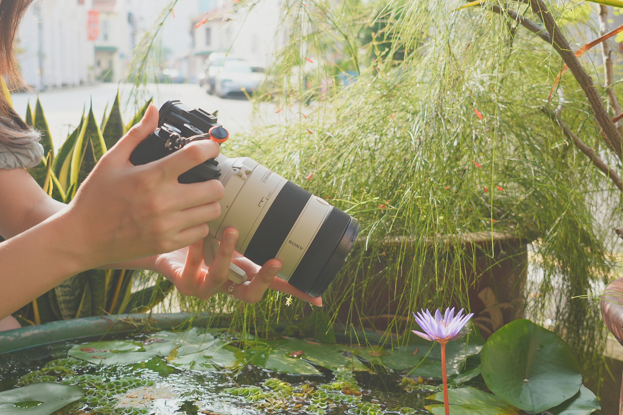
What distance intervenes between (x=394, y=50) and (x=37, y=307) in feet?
2.85

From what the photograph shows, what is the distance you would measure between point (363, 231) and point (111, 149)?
528 millimetres

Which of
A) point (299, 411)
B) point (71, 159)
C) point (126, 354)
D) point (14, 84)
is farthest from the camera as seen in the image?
point (71, 159)

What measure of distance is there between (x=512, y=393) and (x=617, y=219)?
594 mm

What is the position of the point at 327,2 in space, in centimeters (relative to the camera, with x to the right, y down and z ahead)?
(4, -47, 152)

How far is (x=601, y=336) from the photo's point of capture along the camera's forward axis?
1.19m

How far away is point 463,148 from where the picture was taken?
1060 mm

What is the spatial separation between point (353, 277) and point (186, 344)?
284 mm

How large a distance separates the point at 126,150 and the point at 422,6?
65 cm

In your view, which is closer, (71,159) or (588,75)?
(588,75)

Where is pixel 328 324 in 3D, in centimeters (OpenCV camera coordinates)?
(3, 19, 107)

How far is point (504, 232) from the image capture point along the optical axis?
1.11 metres

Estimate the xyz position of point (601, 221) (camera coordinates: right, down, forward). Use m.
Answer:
(0.57, 0.03, 1.35)

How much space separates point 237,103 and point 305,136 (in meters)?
4.77

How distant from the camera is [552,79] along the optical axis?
121cm

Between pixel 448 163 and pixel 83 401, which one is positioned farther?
pixel 448 163

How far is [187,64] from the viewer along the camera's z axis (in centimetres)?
2553

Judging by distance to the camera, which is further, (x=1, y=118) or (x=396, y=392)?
(x=1, y=118)

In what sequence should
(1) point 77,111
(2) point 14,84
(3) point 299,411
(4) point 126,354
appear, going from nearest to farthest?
(3) point 299,411 < (4) point 126,354 < (2) point 14,84 < (1) point 77,111

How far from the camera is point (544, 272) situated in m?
1.18

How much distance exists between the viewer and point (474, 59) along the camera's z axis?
3.50ft

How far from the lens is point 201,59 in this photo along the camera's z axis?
25.0m

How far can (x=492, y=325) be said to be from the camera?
114 cm
